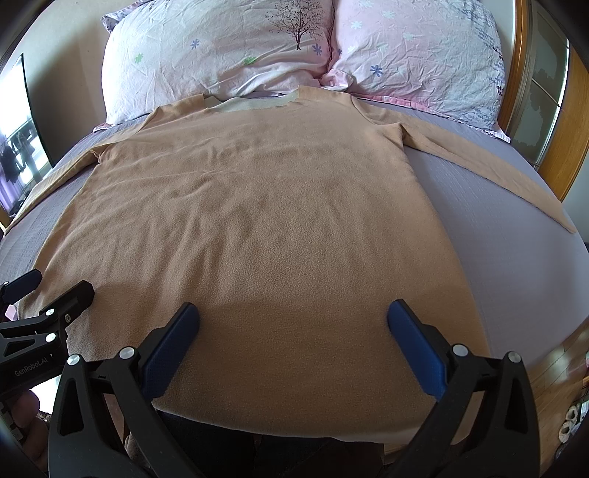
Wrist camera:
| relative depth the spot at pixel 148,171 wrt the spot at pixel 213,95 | -14.4 cm |
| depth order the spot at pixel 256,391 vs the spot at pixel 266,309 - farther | The spot at pixel 266,309 |
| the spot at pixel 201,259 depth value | 13.0 cm |
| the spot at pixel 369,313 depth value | 10.9 cm |
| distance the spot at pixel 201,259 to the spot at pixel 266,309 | 5.2 cm |
